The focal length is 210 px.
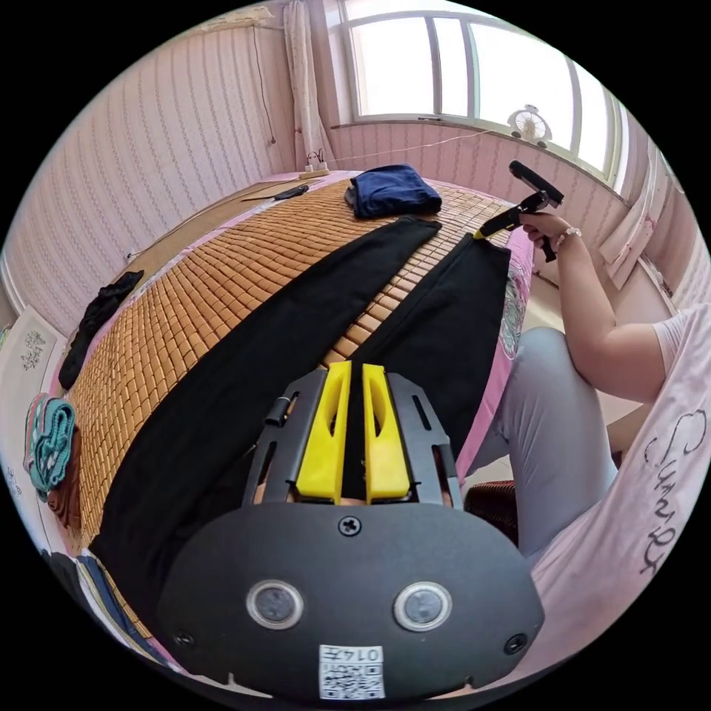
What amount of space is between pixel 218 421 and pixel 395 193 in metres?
0.864

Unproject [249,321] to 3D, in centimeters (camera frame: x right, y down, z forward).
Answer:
(-21.8, -8.3, 37.6)

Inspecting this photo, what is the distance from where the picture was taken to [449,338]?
0.329m

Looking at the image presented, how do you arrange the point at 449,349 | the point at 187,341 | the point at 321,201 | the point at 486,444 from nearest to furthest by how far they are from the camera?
the point at 449,349
the point at 187,341
the point at 486,444
the point at 321,201

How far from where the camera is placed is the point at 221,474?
227 millimetres

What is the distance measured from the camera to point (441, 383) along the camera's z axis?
0.950ft

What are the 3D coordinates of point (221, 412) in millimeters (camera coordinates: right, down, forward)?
(-213, 76, 275)

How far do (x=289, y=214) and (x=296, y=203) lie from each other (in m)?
0.194

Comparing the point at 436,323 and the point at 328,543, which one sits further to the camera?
the point at 436,323

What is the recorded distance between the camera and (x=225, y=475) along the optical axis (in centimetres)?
22.7

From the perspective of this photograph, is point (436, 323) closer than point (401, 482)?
No

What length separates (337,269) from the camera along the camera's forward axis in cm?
45.2

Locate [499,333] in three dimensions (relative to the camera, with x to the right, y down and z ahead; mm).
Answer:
(271, -58, 349)

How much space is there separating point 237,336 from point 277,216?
30.22 inches

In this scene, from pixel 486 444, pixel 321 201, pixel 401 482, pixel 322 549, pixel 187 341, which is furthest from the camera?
pixel 321 201

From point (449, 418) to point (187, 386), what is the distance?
1.417ft

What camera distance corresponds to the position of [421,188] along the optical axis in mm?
614

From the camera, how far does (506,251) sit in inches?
19.18

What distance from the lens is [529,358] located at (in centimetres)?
34.3

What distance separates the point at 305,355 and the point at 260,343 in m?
0.089

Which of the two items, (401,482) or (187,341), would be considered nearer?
(401,482)

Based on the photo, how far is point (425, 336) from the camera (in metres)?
0.333

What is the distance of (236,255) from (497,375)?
82.9cm
